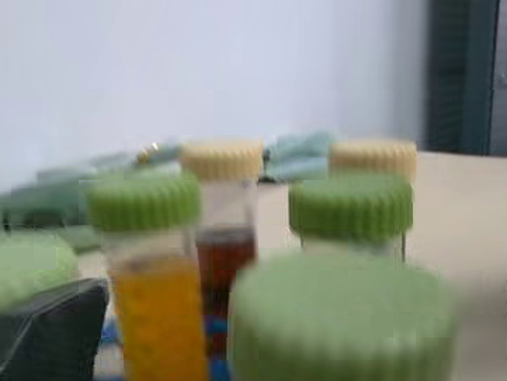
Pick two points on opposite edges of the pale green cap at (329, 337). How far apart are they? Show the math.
Real size ≈ 3.5 cm
Opposite edges: (229, 325), (452, 353)
Apparent size = √((452 − 229)² + (353 − 325)²) = 225 px
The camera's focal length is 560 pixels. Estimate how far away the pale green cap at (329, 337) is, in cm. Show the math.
Distance from the camera = focal length × real size ÷ apparent size = 560 × 3.5 ÷ 225 = 8.7 cm
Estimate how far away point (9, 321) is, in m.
0.073
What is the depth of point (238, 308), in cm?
9.2
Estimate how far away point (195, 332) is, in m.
0.188
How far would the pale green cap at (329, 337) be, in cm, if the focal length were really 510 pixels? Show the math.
Distance from the camera = focal length × real size ÷ apparent size = 510 × 3.5 ÷ 225 = 7.9 cm
